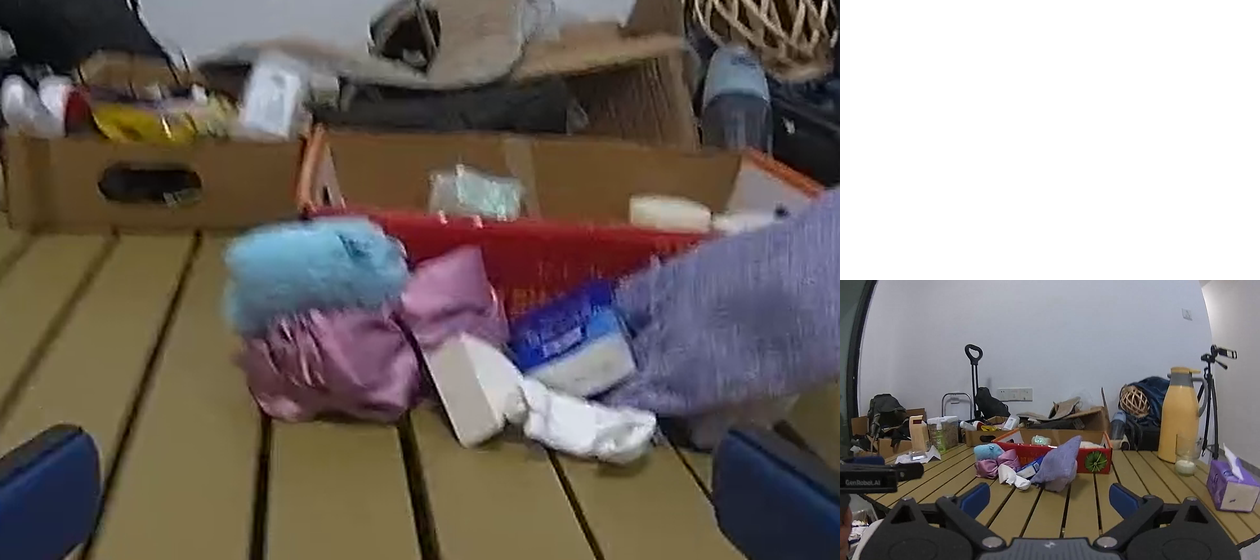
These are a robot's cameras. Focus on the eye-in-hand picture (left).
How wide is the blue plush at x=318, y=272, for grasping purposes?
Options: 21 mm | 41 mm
41 mm
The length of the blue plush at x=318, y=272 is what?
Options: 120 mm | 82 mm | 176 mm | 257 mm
82 mm
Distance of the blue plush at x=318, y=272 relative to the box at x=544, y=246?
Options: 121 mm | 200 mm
121 mm
